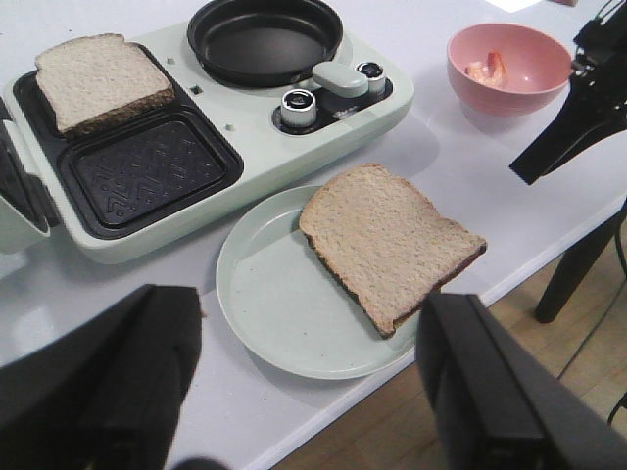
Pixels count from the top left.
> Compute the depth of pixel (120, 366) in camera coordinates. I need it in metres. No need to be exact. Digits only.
0.08
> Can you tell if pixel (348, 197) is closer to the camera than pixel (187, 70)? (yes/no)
Yes.
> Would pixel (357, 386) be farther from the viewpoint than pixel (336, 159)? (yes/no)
No.
